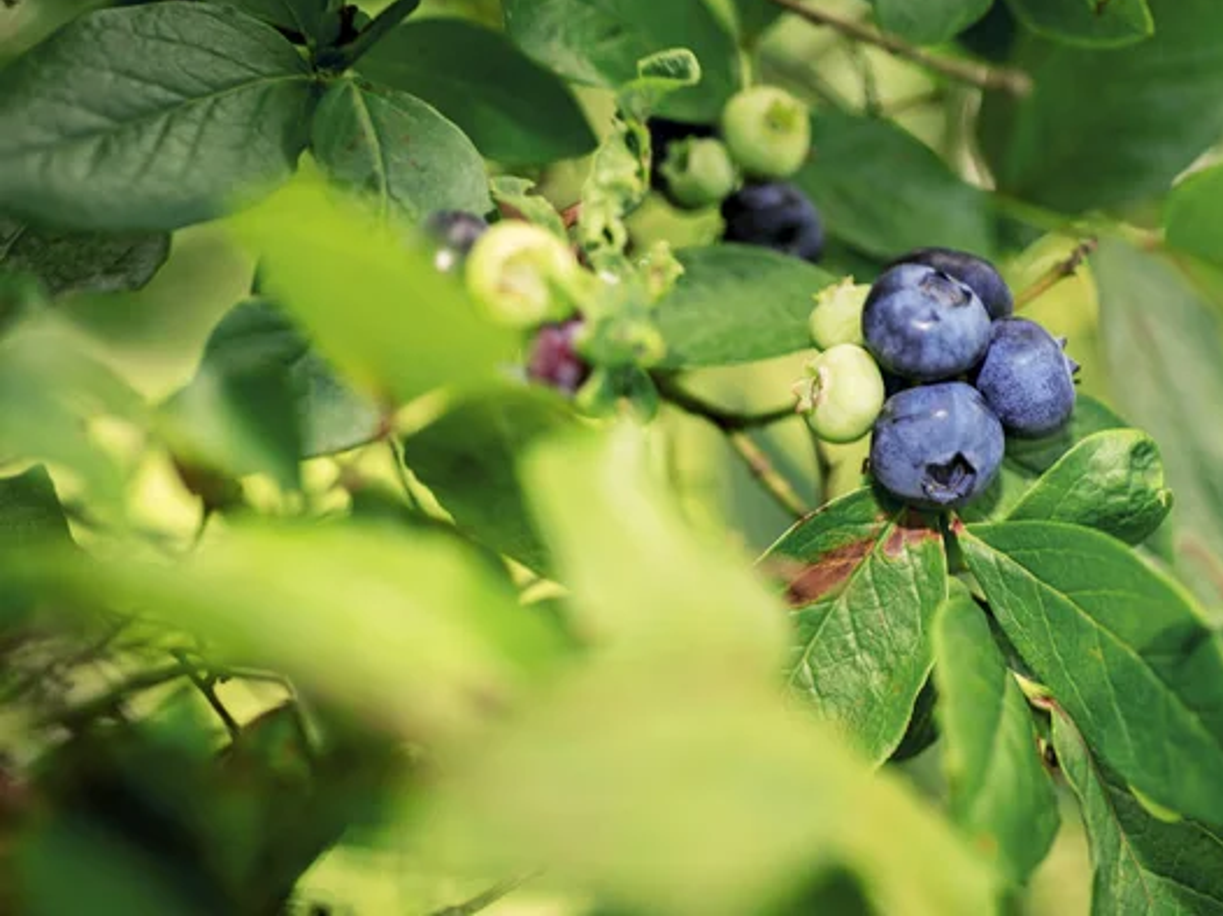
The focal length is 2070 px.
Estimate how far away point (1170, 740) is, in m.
0.20
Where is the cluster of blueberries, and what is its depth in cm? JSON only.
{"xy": [933, 375], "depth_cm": 23.8}
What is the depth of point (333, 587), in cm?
15.8
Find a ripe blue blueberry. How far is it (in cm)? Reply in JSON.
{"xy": [924, 324], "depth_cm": 23.4}
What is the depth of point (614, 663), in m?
0.16
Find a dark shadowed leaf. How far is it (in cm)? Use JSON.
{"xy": [1126, 666], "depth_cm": 20.9}
